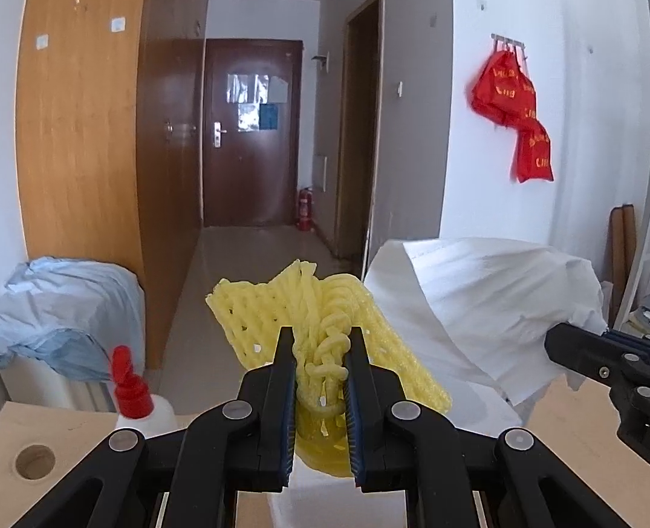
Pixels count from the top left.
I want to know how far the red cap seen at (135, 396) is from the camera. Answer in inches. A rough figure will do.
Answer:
The depth is 9 inches.
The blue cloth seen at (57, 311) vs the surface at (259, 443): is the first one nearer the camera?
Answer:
nope
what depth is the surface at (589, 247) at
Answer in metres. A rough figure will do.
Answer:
Roughly 1.85 metres.
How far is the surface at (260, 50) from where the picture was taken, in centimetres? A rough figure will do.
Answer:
Estimated at 335 centimetres.
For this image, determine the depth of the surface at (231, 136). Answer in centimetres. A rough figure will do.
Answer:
It's roughly 361 centimetres from the lens.
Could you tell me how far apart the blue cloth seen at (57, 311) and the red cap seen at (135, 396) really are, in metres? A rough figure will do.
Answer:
Around 1.10 metres, point to point.
